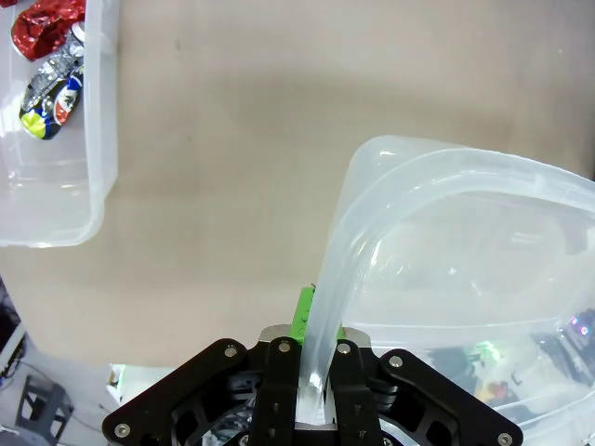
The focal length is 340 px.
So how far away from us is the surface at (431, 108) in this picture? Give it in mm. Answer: 326
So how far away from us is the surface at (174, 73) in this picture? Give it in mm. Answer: 285
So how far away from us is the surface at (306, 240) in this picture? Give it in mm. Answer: 382
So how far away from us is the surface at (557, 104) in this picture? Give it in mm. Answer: 332
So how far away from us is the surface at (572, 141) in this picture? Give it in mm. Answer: 359
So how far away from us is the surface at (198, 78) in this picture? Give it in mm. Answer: 290
